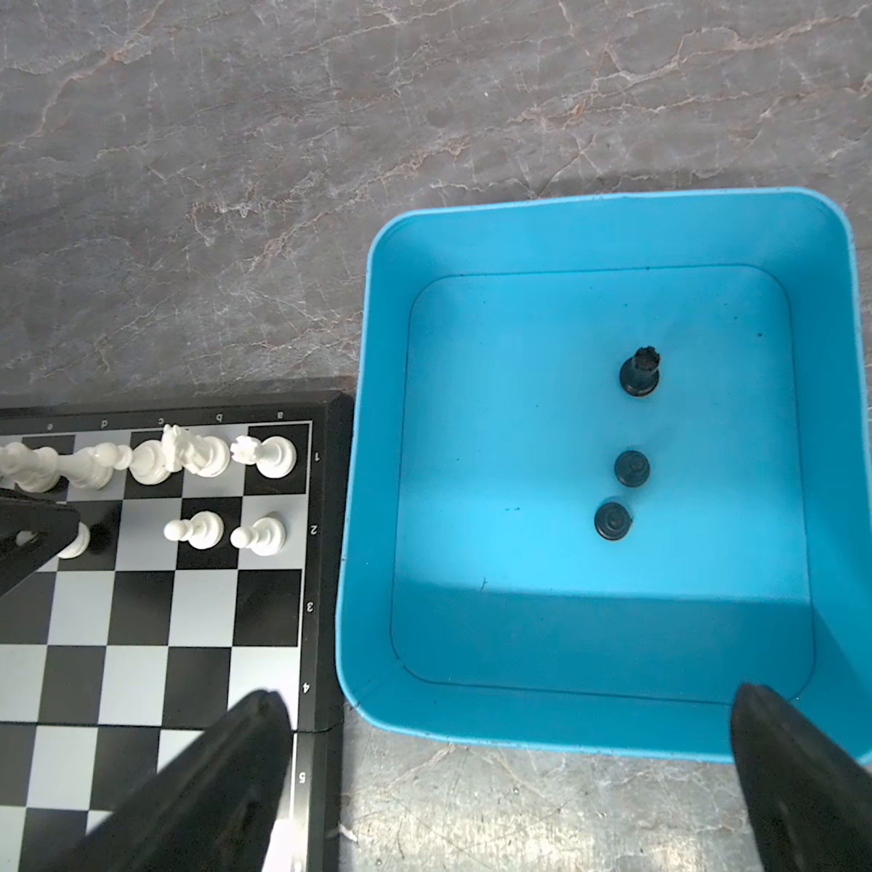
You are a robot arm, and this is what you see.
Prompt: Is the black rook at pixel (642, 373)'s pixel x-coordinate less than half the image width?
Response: no

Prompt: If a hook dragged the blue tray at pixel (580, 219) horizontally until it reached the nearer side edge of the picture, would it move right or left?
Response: right

